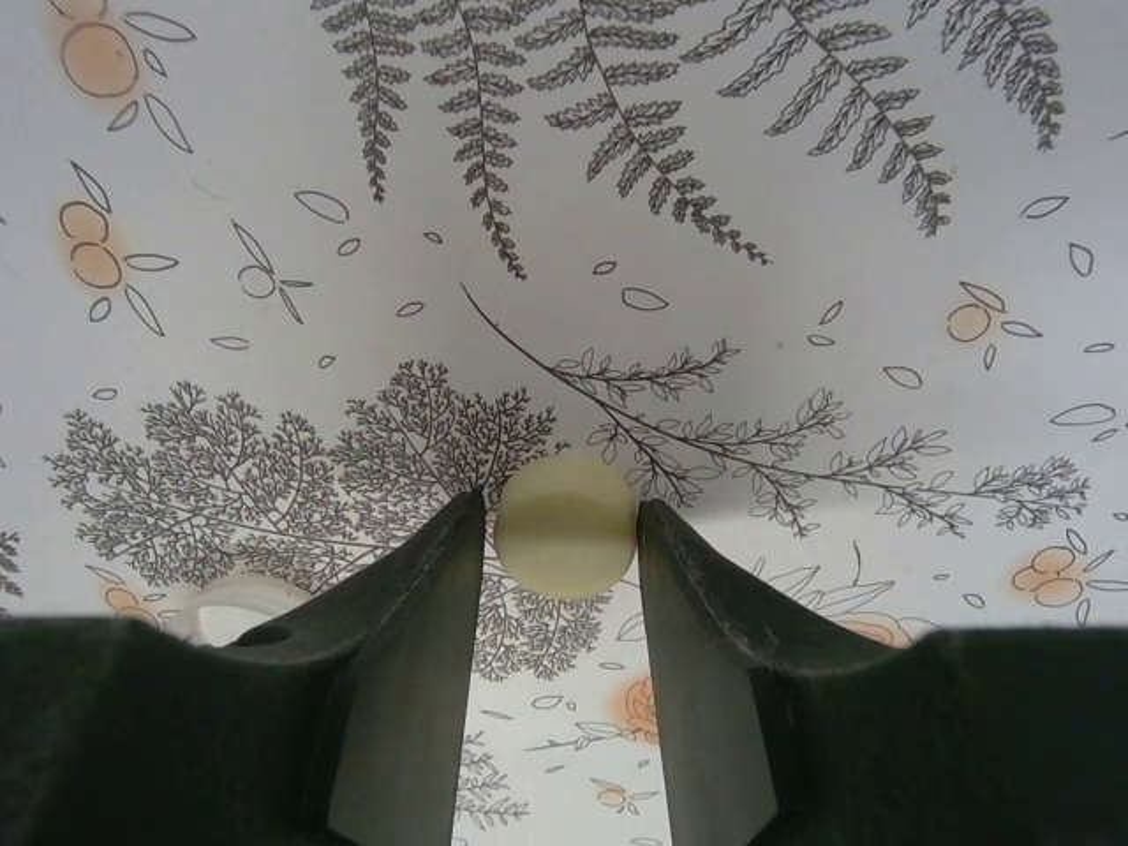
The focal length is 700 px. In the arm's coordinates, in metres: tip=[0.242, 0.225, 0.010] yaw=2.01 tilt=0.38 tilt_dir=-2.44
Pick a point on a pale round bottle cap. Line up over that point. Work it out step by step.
Pale round bottle cap: at (561, 531)
Going straight down, the gripper lands at: (559, 509)
Gap right in the image ≈ 0.002 m
Gap up in the image ≈ 0.001 m
Image right, in the arm's axes = (cos(yaw), sin(yaw)) = (cos(2.01), sin(2.01)) = (-0.425, 0.905)
Image up, in the arm's axes = (-sin(yaw), cos(yaw)) = (-0.905, -0.425)
Move = gap right · image right + gap up · image up = 0.002 · (-0.425, 0.905) + 0.001 · (-0.905, -0.425) = (-0.002, 0.001) m
Goal = tip + move = (0.242, 0.225) + (-0.002, 0.001) = (0.240, 0.226) m
Distance to move = √((-0.002)² + 0.001²) = 0.002 m
Lined up to begin with (within 0.02 m)? 0.002 < 0.02, so yes
